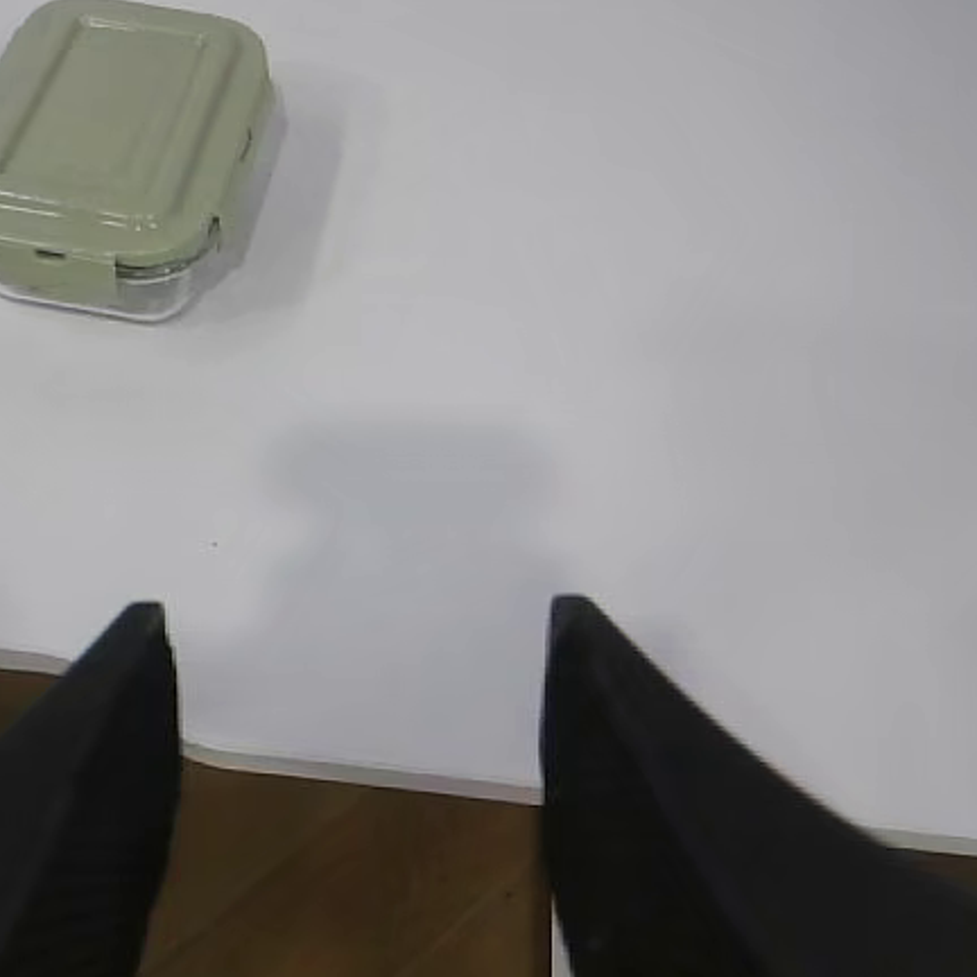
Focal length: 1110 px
The pale green lunch box located at (98,168) would end up on which side, left or right, if the picture were turned through 360°?
left
Would the test x > width / 2 evaluate to true for the pale green lunch box located at (98,168)?
no
